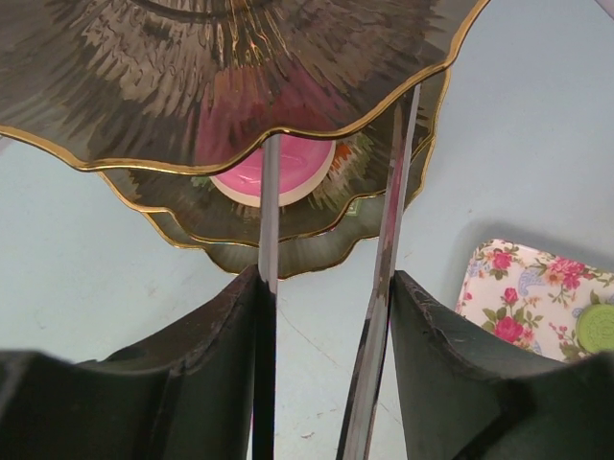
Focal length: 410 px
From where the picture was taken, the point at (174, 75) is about 107 millimeters away.
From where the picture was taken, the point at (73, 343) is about 353 millimeters away.
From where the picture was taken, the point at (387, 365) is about 343 millimeters away.
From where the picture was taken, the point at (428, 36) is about 97 millimeters away.
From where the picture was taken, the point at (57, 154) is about 96 millimeters away.
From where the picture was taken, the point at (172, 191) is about 219 millimeters away.
